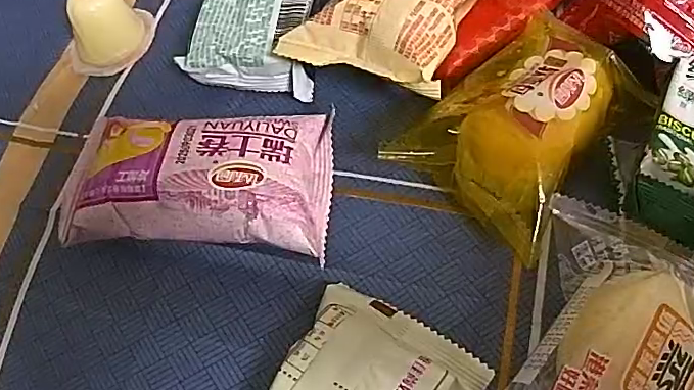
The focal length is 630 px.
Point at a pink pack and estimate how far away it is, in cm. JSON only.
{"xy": [202, 180], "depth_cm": 21.5}
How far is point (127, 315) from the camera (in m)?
0.237
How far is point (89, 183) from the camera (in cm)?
22.9
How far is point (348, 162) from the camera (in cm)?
25.1
